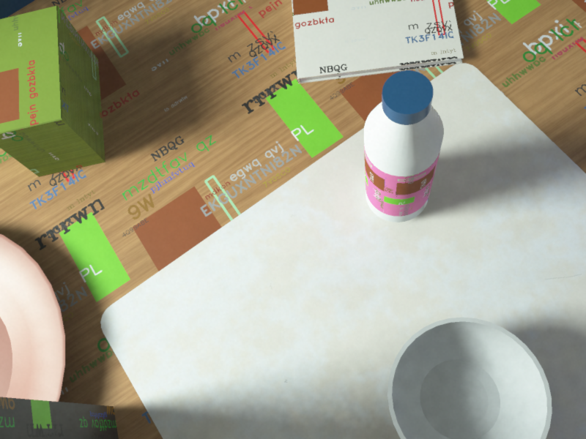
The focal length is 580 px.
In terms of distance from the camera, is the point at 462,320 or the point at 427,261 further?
the point at 427,261

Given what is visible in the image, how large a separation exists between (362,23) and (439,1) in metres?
0.07

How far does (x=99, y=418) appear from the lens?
434mm

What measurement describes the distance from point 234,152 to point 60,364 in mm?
229

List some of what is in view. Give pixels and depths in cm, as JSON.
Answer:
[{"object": "bottle", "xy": [402, 148], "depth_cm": 37.2}, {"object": "box", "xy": [49, 94], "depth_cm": 47.6}]

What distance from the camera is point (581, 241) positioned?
462mm

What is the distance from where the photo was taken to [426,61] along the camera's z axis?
52.5 centimetres

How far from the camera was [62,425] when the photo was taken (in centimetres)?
38.0

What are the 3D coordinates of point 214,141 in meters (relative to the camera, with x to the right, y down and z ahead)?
(-0.072, -0.072, 0.536)

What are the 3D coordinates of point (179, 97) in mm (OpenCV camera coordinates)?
(-108, -116, 556)

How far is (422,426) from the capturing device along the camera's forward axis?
1.386ft

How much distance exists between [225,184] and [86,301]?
156 millimetres

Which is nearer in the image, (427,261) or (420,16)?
(427,261)

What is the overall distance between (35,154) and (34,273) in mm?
104

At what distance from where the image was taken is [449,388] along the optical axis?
0.43 metres

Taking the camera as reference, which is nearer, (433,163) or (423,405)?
(433,163)

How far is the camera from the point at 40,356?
0.47 meters

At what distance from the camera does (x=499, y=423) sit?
0.42 meters
